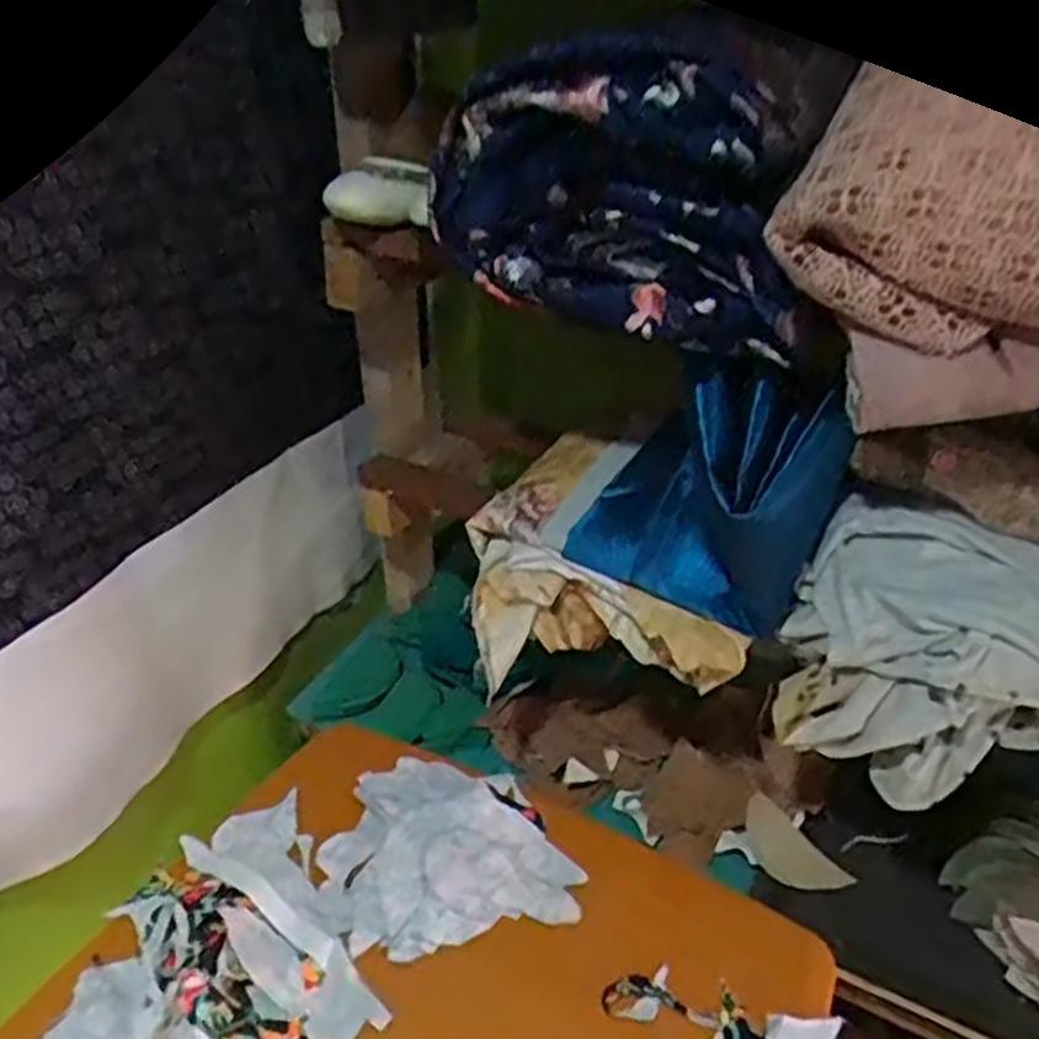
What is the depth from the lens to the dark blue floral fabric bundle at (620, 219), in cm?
61.3
